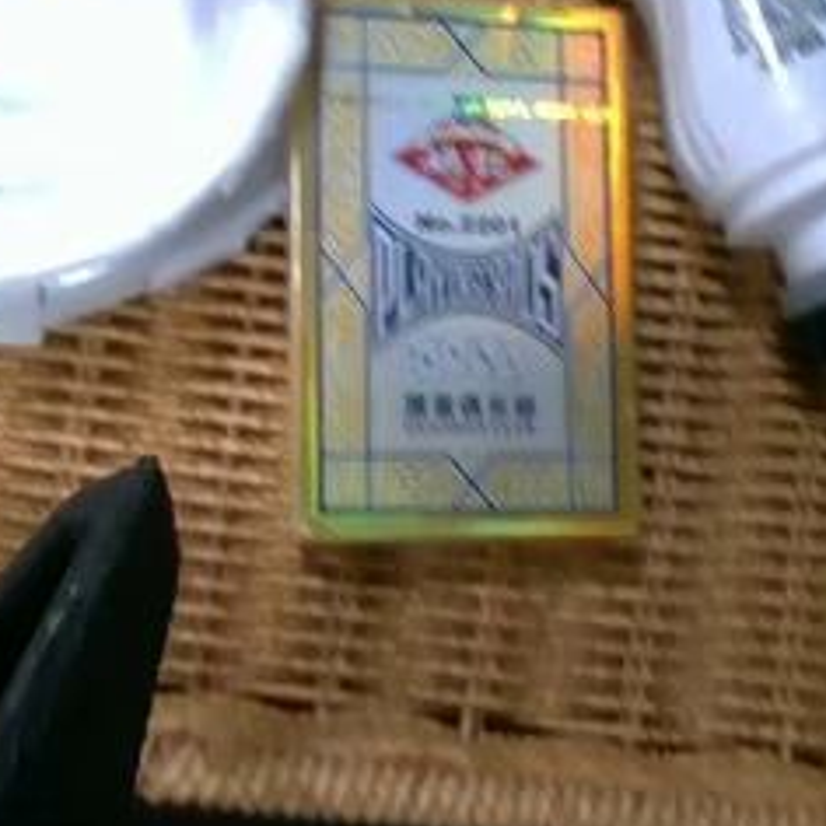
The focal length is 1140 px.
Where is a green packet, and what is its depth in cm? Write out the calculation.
Pixel: (456, 138)
Edges: (457, 2), (467, 538)
Apparent size = sqrt((467 - 457)^2 + (538 - 2)^2) = 536 px
Actual size ≈ 9.8 cm
Distance = focal length * actual size / apparent size = 1140 * 9.8 / 536 = 20.8 cm
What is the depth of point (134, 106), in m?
0.186
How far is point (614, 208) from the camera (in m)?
0.208
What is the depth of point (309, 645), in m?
0.214
